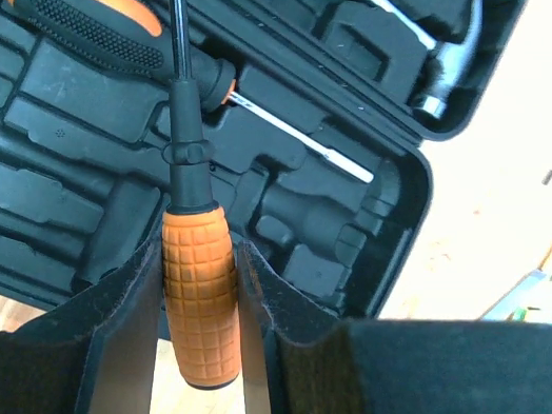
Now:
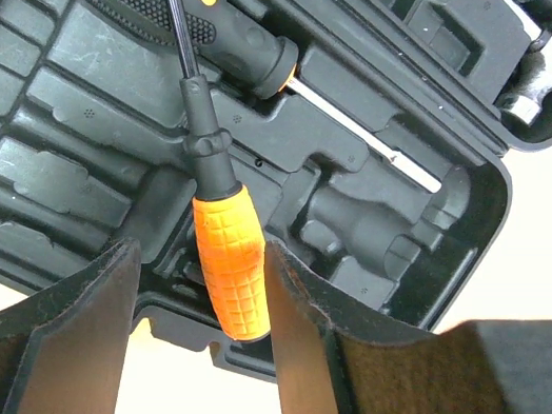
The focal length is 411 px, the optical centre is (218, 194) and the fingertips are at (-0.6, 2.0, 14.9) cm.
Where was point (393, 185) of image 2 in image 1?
[332, 180]
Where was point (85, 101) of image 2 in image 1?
[56, 123]
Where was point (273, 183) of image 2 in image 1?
[227, 184]
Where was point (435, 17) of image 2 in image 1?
[347, 35]
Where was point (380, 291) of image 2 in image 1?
[333, 275]
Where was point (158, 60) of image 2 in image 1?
[117, 85]
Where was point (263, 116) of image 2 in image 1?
[211, 126]
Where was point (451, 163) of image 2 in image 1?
[380, 157]
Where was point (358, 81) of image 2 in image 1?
[289, 91]
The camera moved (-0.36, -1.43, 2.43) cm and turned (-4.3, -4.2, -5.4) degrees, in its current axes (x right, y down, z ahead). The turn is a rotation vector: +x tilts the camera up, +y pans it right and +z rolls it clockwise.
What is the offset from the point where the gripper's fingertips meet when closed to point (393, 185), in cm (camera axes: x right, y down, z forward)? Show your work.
In image 1: (332, 180)
Lens distortion: small
Corrected for the turn = (332, 180) rotated by (4.3, 4.2, 5.4) degrees = (368, 161)
Shift in x = 368 - 393 = -25 px
Pixels from centre = 368 - 218 = 150 px
Depth = (focal length * move right - pixels from centre * move ahead) / shift = (411 * (-0.36) - 150 * 2.43) / (-25) = (-147.96 - 364.5) / (-25) = -512.46 / (-25) = 20.5 cm
Right of the camera = (x - centre x) * depth / focal length = (393 - 218) * 20.5 / 411 = 8.7 cm
Down from the camera = (y - centre y) * depth / focal length = (185 - 194) * 20.5 / 411 = -0.4 cm
Offset = (right, down, depth) - fingertips = (8.7, -0.4, 20.5) - (-0.6, 2.0, 14.9) = (9.3, -2.4, 5.6) cm
Between the fingers? no
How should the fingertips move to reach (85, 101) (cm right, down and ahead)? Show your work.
In image 1: (56, 123)
Lens distortion: small
Corrected for the turn = (56, 123) rotated by (4.3, 4.2, 5.4) degrees = (96, 79)
Shift in y = 79 - 101 = -22 px
Pixels from centre = 79 - 194 = -115 px
Depth = (focal length * move down - pixels from centre * move ahead) / shift = (411 * (-1.43) - (-115) * 2.43) / (-22) = (-587.73 - (-279.45)) / (-22) = -308.28 / (-22) = 14.0 cm
Right of the camera = (x - centre x) * depth / focal length = (85 - 218) * 14.0 / 411 = -4.5 cm
Down from the camera = (y - centre y) * depth / focal length = (101 - 194) * 14.0 / 411 = -3.2 cm
Offset = (right, down, depth) - fingertips = (-4.5, -3.2, 14.0) - (-0.6, 2.0, 14.9) = (-3.9, -5.2, -0.9) cm
Between the fingers? no
